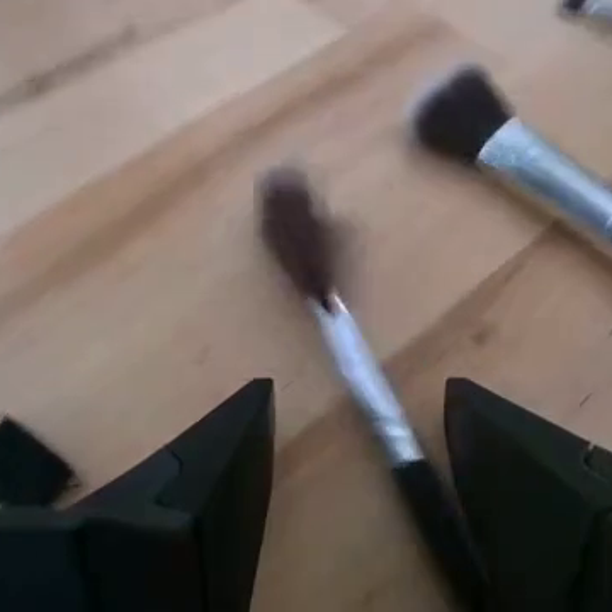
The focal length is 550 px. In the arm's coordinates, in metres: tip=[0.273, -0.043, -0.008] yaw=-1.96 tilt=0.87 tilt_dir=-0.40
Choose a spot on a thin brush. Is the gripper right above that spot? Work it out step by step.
Thin brush: pixel (342, 332)
Where the gripper would land: (362, 407)
Gap right in the picture ≈ -0.003 m
Gap up in the picture ≈ 0.016 m
Picture right, in the arm's axes = (cos(yaw), sin(yaw)) = (cos(-1.96), sin(-1.96)) = (-0.379, -0.925)
Picture up, in the arm's axes = (-sin(yaw), cos(yaw)) = (0.925, -0.379)
Move = gap right × picture right + gap up × picture up = -0.003 × (-0.379, -0.925) + 0.016 × (0.925, -0.379) = (0.016, -0.003) m
New position = tip + move = (0.273, -0.043) + (0.016, -0.003) = (0.289, -0.046) m
Length of the move = √(0.016² + (-0.003)²) = 0.016 m
Lined up (within 0.02 m)? 0.016 < 0.02, so yes
